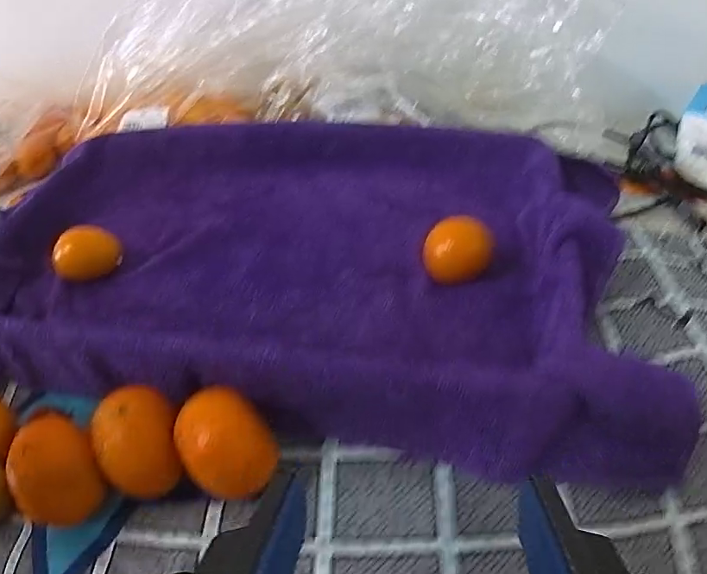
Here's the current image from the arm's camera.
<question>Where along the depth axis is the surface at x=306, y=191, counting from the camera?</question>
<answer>Around 0.333 metres</answer>
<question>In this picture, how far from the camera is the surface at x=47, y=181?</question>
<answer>Around 0.321 metres</answer>
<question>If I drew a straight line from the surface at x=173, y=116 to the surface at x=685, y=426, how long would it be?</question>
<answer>Around 0.391 metres</answer>
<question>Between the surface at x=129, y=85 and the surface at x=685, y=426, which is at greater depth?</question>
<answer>The surface at x=129, y=85</answer>
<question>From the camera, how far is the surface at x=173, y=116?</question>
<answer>Around 0.387 metres</answer>
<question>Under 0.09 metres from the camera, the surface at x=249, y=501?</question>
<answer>No</answer>
